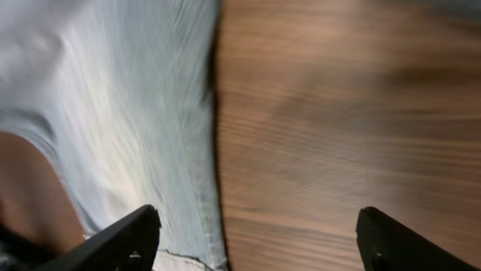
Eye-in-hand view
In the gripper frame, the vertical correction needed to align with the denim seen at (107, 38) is 47 mm up.
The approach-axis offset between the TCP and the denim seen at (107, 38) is 139 mm.
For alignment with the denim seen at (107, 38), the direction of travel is left.
